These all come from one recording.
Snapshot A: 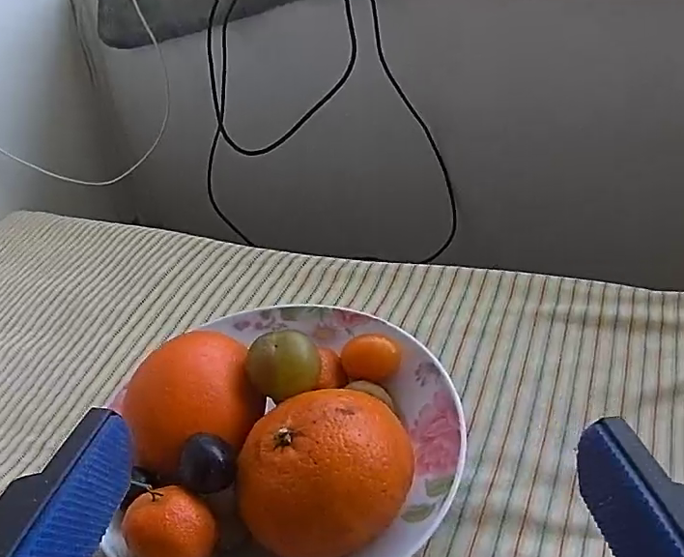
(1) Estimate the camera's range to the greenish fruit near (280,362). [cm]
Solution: 24.9 cm from the camera.
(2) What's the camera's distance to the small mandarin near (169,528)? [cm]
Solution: Maybe 19.9 cm.
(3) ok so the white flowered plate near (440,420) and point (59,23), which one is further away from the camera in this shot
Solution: Point (59,23) lies farther out.
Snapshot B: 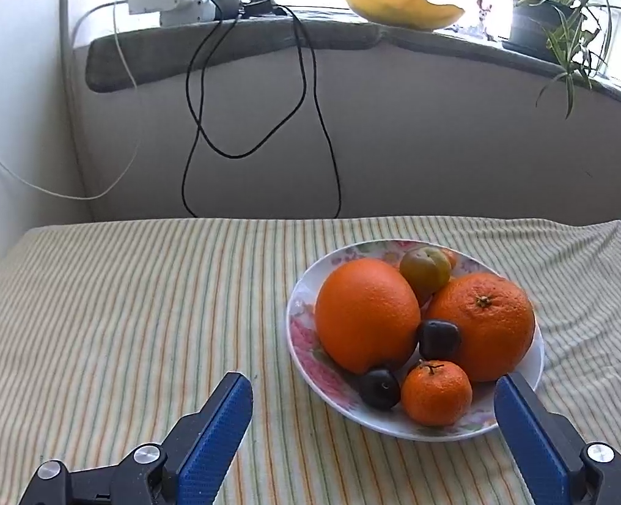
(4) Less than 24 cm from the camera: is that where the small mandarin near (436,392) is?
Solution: yes
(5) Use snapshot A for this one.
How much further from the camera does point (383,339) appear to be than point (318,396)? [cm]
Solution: Point (383,339) sits 5.2 cm further back.
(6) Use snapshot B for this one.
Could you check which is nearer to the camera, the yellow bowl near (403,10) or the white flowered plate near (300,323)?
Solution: Closer: the white flowered plate
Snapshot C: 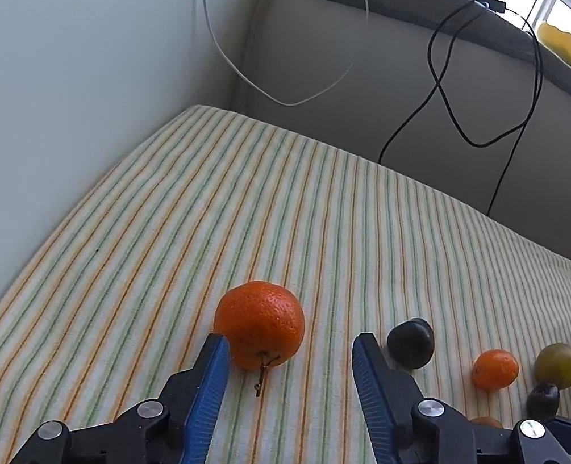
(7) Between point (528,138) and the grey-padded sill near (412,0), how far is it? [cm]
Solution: ~25.2 cm
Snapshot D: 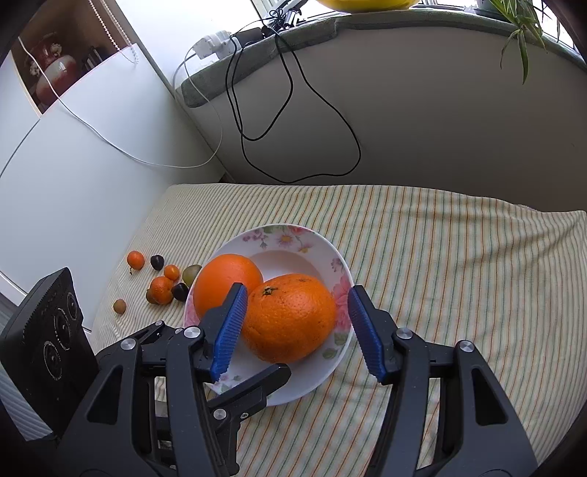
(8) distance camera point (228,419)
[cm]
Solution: Point (228,419) sits about 7.9 cm away.
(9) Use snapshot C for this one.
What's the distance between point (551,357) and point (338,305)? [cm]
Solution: Around 14.7 cm, point to point.
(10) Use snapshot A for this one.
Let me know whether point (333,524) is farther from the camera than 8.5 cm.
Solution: yes
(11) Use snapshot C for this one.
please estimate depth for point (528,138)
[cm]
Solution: 40.2 cm or so.
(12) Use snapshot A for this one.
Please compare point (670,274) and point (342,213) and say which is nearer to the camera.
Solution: Point (670,274) is closer.
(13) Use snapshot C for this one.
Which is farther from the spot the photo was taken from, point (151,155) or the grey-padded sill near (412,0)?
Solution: I'd go with the grey-padded sill near (412,0).
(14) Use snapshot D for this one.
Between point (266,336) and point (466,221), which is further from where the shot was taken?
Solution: Probably point (466,221).
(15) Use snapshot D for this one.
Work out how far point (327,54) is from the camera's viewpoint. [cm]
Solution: Estimated at 27.8 cm.
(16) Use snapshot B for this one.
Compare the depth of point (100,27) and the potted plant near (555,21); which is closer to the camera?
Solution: That would be the potted plant near (555,21).
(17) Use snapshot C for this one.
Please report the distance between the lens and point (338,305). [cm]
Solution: It's about 17.7 cm away.
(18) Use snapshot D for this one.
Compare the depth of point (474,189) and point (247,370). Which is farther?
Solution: Point (474,189) is more distant.
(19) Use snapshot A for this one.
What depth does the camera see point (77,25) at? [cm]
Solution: It's roughly 61.1 cm from the lens.
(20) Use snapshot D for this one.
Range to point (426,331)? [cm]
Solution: I'd estimate 14.8 cm.
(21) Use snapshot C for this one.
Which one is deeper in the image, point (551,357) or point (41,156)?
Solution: Looks like point (551,357).
